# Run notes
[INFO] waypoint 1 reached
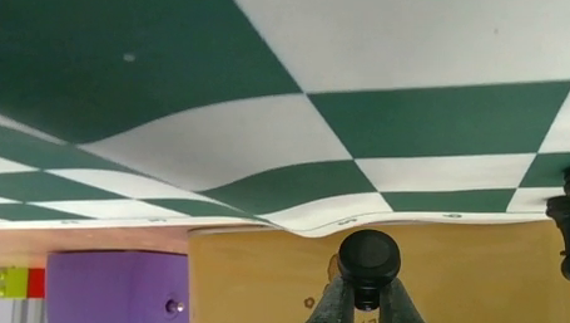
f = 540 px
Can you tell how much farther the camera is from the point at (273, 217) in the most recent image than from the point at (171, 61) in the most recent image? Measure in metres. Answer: 0.094 meters
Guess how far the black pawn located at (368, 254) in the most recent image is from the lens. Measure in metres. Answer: 0.126 meters
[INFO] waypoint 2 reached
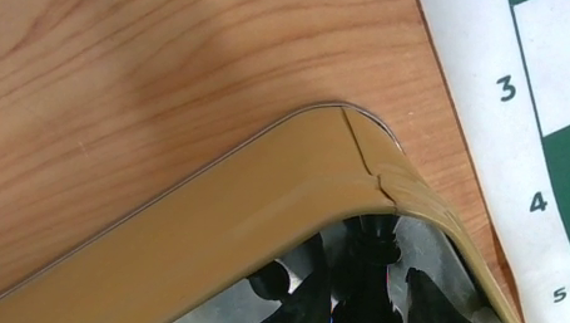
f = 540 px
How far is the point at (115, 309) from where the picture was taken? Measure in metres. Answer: 0.099 meters
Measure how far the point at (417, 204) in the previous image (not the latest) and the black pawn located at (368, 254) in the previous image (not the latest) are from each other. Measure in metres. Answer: 0.042 meters
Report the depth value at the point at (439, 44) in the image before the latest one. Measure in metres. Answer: 0.060 meters
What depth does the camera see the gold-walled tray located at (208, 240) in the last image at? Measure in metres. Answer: 0.100 meters
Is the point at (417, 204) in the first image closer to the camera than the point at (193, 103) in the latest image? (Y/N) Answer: N
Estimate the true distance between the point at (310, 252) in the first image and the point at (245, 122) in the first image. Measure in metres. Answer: 0.138 meters
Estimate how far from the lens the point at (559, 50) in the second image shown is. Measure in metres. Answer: 0.135 meters
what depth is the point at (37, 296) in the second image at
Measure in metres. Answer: 0.132 meters
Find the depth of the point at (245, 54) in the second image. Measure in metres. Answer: 0.133 meters
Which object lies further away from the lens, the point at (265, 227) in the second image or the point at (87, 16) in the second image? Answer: The point at (87, 16) in the second image
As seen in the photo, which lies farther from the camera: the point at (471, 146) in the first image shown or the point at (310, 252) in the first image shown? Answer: The point at (310, 252) in the first image shown
